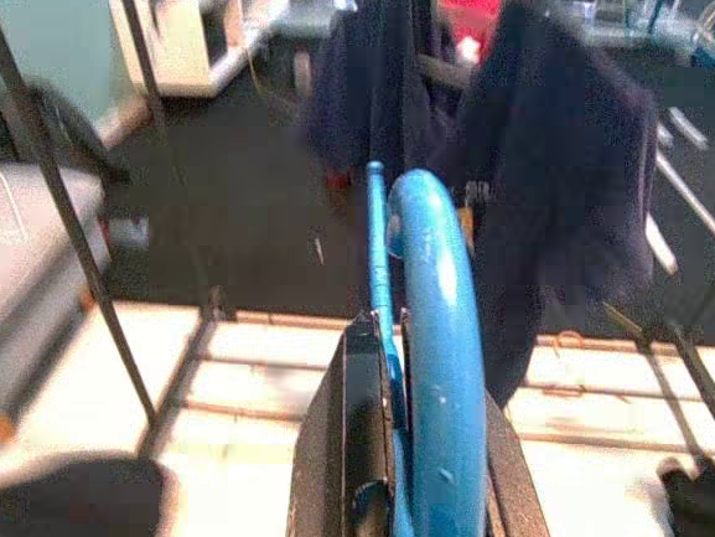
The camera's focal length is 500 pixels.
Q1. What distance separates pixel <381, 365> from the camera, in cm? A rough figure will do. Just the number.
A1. 8

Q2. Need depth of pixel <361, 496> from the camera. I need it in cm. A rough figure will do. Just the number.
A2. 7

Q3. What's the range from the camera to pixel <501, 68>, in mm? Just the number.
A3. 405

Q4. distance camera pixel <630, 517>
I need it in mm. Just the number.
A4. 892

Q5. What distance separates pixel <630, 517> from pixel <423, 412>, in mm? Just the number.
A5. 1042

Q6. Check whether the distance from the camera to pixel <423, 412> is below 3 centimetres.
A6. No.

